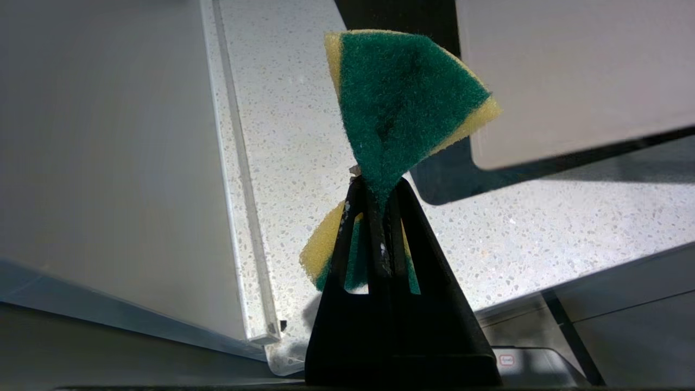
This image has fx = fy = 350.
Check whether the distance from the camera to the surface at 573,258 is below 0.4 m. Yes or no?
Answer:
Yes
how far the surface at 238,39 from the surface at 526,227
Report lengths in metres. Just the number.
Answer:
0.410
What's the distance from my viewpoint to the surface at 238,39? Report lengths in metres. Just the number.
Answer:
0.460
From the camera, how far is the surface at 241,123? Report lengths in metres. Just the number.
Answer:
0.392
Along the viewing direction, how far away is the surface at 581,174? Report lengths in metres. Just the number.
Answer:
0.343
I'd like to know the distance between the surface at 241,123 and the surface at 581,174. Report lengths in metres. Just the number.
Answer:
0.355
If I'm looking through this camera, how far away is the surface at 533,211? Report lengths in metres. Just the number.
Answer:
0.327
